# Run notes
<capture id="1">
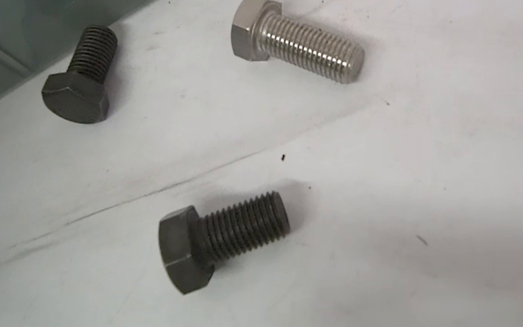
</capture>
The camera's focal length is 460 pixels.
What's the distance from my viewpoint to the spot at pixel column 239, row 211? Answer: about 153 mm
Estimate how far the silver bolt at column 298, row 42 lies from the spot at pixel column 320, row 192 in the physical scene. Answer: about 52 mm
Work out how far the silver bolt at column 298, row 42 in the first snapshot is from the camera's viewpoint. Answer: about 166 mm
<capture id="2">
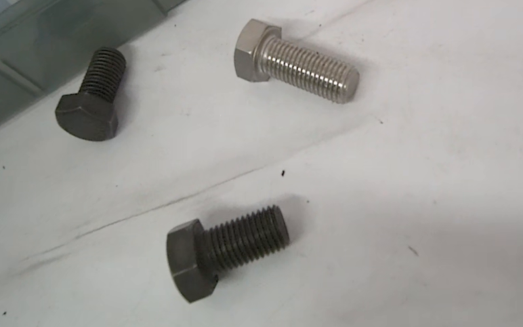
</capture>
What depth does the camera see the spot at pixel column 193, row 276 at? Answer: about 160 mm
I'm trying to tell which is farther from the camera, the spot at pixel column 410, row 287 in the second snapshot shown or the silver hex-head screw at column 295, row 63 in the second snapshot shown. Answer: the silver hex-head screw at column 295, row 63 in the second snapshot shown
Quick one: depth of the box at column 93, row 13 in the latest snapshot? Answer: about 214 mm
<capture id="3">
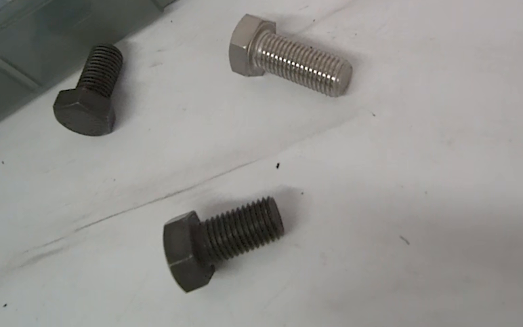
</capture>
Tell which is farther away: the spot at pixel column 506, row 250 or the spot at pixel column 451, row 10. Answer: the spot at pixel column 451, row 10
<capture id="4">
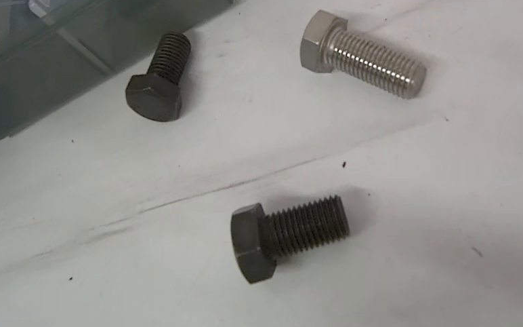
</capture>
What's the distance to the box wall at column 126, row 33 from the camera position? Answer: about 229 mm
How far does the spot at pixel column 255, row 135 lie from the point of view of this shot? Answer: about 204 mm
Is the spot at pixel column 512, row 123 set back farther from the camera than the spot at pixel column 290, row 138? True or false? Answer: false
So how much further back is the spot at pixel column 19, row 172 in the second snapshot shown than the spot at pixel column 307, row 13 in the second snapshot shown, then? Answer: about 35 mm
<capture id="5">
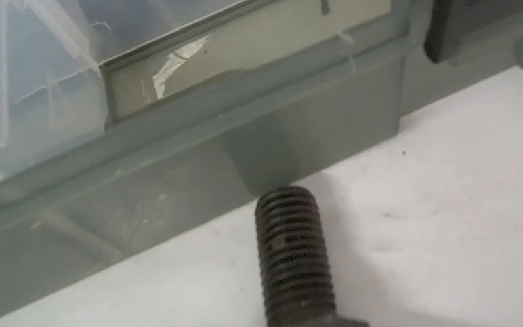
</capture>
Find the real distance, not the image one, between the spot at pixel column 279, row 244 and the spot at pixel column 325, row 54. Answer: about 45 mm
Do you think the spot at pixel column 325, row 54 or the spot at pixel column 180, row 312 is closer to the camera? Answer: the spot at pixel column 325, row 54
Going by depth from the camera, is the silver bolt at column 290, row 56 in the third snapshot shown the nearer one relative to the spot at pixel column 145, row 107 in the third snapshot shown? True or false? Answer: true
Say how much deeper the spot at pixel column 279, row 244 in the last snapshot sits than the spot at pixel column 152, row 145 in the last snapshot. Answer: about 23 mm
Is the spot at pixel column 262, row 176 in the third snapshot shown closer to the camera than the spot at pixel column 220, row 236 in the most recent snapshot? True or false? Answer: false
